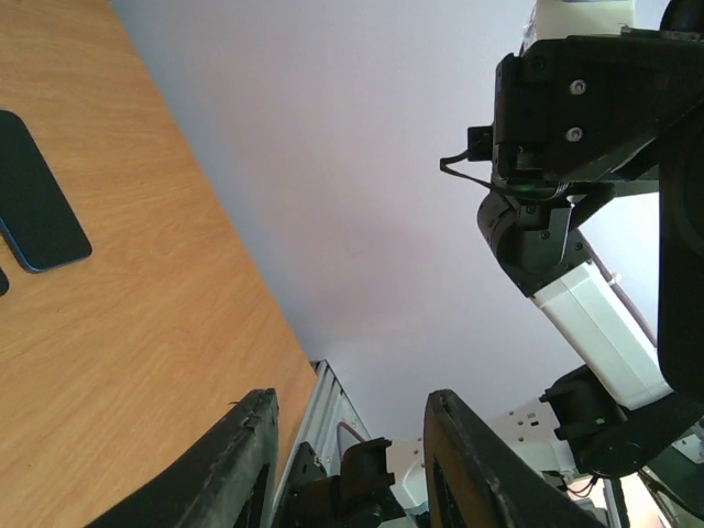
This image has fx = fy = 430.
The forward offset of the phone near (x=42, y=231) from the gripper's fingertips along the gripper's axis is 26.8 cm.
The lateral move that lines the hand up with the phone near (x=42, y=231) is 27.0 cm left.
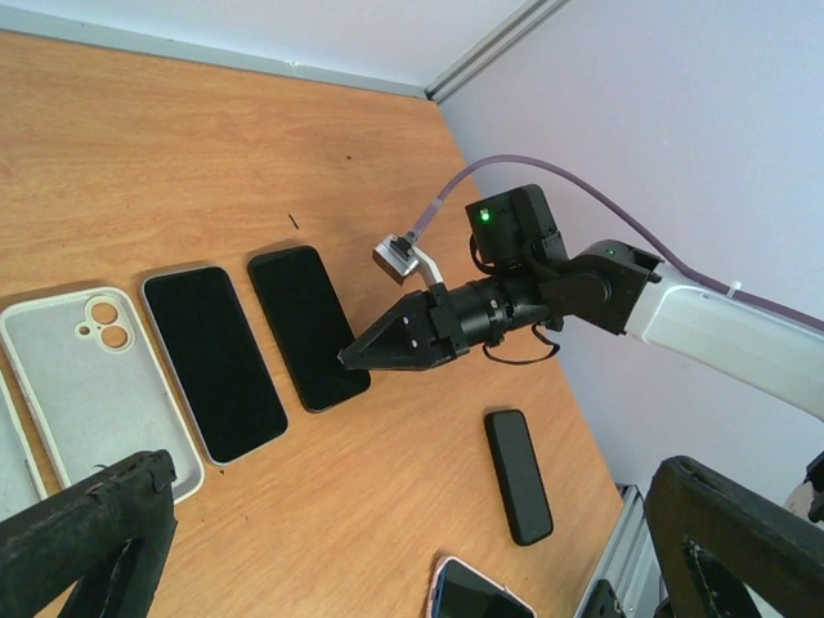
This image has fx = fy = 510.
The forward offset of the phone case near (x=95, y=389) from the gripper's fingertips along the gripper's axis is 18.7 cm.
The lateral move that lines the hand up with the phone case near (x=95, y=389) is 20.1 cm left.
